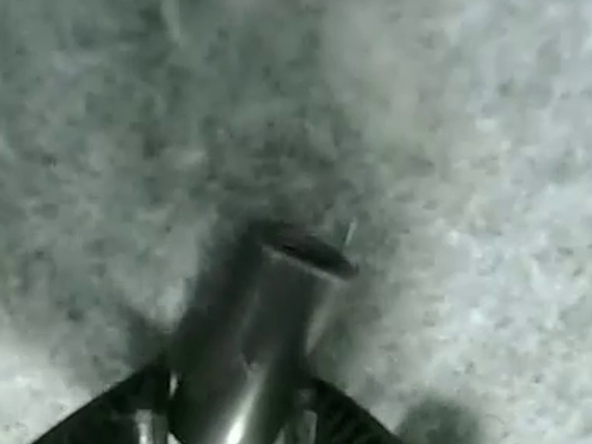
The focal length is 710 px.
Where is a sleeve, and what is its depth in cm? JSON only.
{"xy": [252, 344], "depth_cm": 10.7}
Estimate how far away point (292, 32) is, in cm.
10.0
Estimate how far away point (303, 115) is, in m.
0.104
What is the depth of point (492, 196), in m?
0.109
